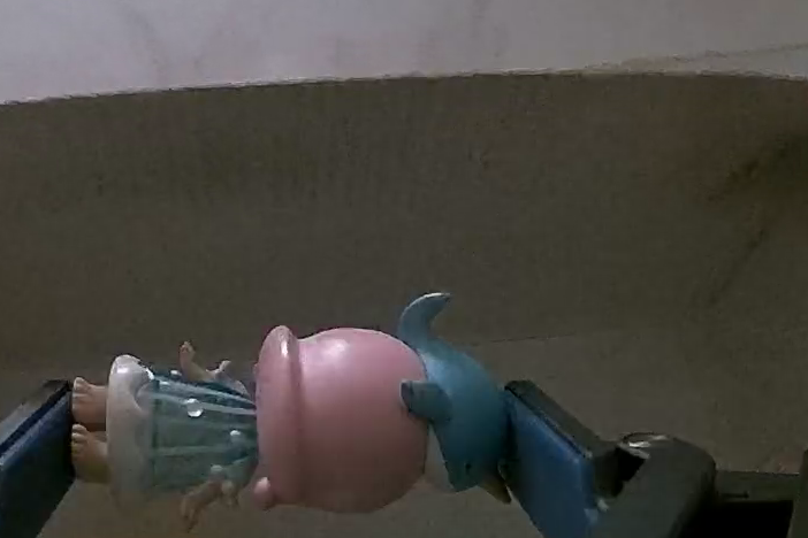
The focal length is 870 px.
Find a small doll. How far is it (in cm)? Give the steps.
Location: (345, 417)
Edges: (279, 327), (295, 504)
Apparent span = sqrt((295 - 279)^2 + (504 - 327)^2) = 178 px
Physical span ≈ 2.9 cm
Depth = focal length * physical span / apparent span = 870 * 2.9 / 178 = 14.2 cm
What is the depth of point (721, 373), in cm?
26.2
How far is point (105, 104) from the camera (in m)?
0.183
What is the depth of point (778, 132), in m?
0.211
